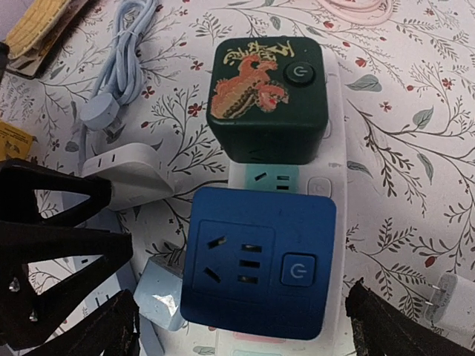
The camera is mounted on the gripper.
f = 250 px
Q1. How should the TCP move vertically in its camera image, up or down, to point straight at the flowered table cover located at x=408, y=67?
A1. Direction: up.

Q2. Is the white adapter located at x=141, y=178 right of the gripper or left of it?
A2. Confirmed: left.

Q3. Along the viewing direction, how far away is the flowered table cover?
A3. Its depth is about 19.1 cm.

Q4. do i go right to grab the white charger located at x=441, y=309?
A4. yes

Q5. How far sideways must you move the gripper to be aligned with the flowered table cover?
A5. 16.4 cm to the right or so.

